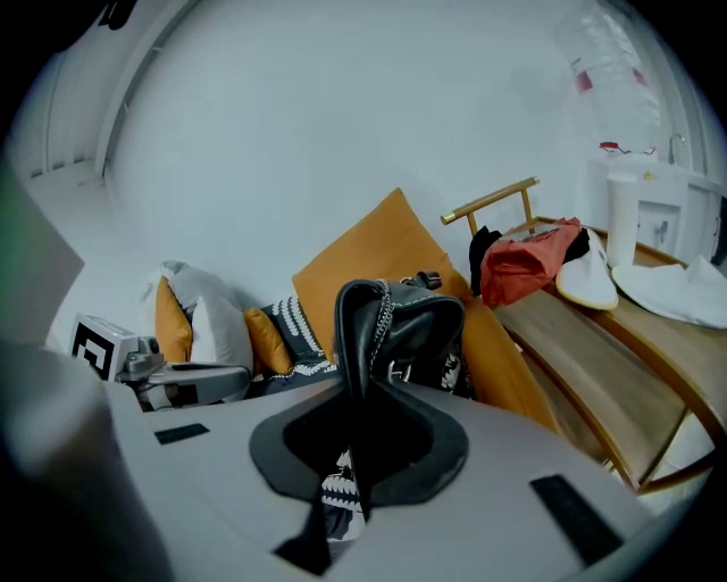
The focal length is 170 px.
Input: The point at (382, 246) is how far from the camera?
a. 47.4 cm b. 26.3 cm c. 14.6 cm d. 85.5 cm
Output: a
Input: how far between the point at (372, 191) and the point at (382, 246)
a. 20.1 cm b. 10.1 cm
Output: a
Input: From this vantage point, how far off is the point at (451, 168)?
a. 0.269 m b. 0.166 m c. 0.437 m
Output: c
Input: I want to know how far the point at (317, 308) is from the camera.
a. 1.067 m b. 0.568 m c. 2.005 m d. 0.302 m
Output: b
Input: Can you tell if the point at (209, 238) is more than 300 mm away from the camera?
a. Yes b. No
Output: a
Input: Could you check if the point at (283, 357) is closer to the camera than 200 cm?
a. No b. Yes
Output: b
